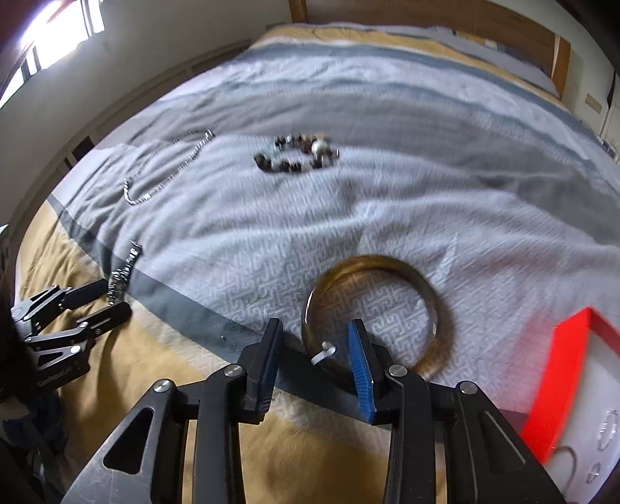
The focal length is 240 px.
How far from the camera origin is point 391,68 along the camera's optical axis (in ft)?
1.290

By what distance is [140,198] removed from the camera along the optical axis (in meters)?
0.209

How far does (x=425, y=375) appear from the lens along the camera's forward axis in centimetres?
10.1

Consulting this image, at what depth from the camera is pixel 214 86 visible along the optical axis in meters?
0.453

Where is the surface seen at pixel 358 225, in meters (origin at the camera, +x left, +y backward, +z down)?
(-0.028, -0.152, -0.025)

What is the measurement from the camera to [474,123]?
0.228 metres

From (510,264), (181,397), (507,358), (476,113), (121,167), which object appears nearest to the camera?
(181,397)

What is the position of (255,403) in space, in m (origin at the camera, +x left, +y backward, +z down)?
(0.019, -0.064, 0.043)

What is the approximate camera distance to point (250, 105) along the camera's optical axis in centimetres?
30.5

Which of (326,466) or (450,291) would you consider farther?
(450,291)

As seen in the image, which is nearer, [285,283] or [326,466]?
[326,466]

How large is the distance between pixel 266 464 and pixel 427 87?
20.74 inches

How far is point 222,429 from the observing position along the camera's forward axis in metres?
0.048

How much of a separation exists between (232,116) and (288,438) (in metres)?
0.378

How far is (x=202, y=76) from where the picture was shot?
1.995 feet

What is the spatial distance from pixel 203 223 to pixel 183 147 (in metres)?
0.172

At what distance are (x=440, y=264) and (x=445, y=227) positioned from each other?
31 millimetres
